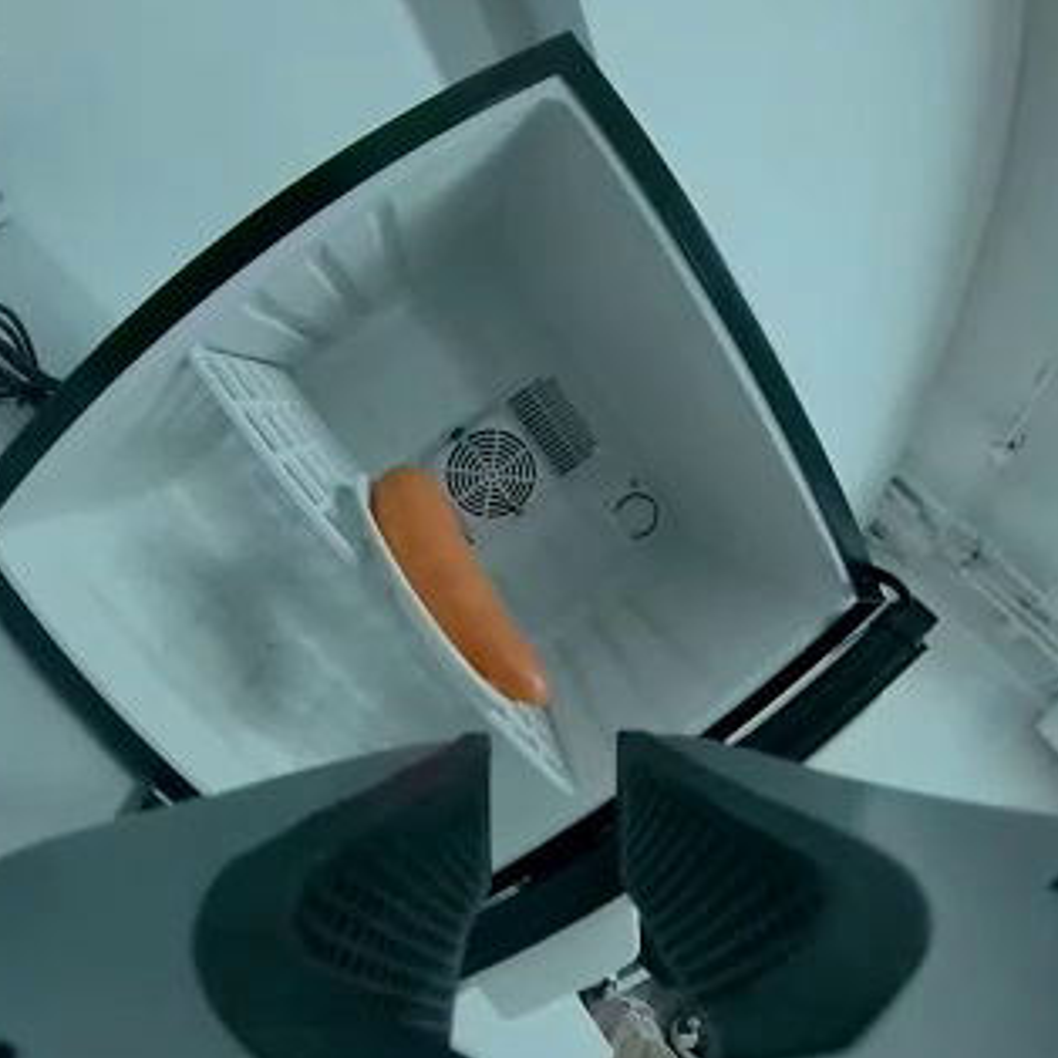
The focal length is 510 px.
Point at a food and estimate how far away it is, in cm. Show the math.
Position in the image: (422, 534)
Edges: (389, 474), (519, 703)
Size in pixels = √((519 - 389)² + (703 - 474)²) = 263 px
Physical size ≈ 15.6 cm
Distance from the camera = focal length · physical size / size in pixels = 510 · 15.6 / 263 = 30.3 cm
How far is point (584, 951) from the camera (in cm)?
28.2
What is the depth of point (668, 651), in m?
0.385
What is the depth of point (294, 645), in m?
0.432
